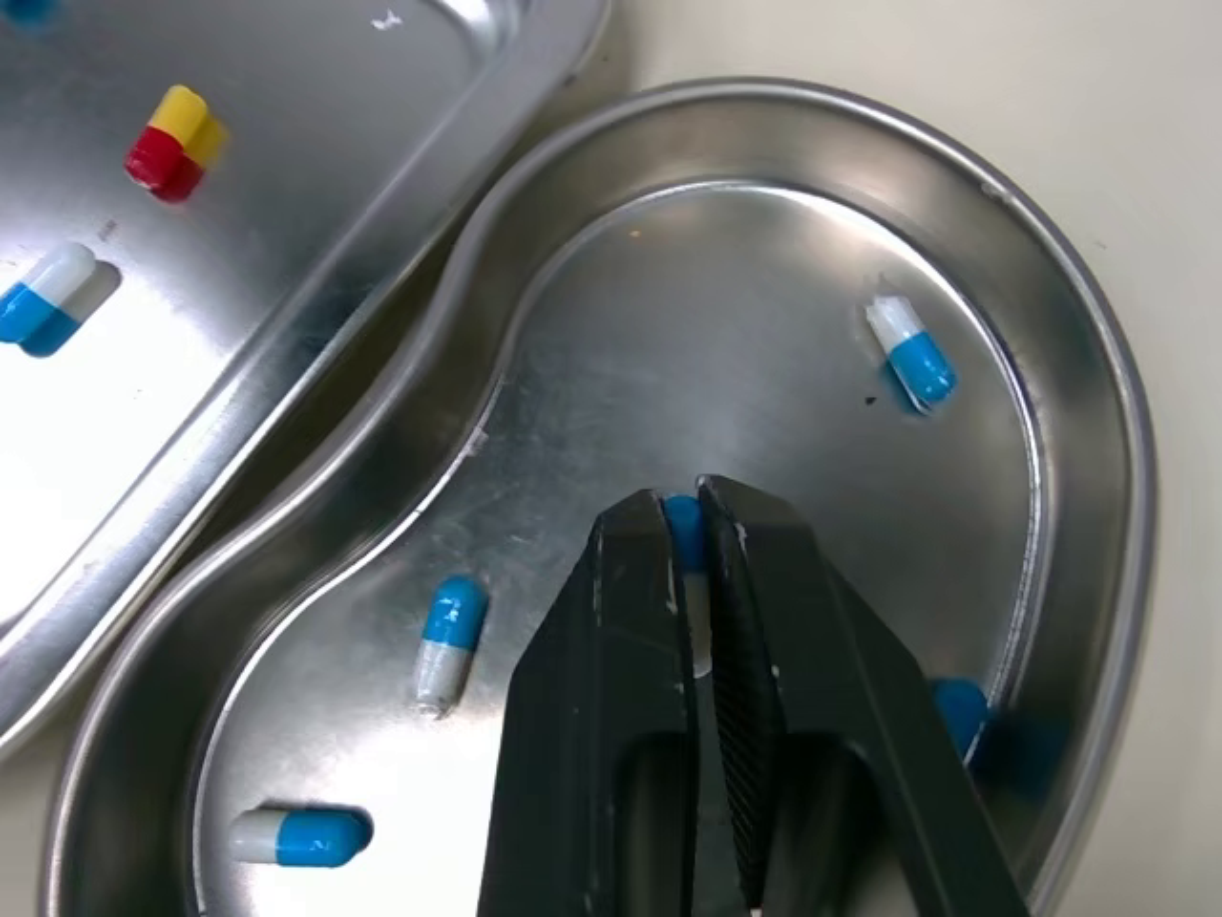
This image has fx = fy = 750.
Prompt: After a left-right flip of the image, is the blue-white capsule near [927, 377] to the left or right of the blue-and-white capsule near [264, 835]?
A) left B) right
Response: A) left

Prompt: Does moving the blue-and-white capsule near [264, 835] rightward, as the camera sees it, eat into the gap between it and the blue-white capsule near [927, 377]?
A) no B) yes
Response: B) yes

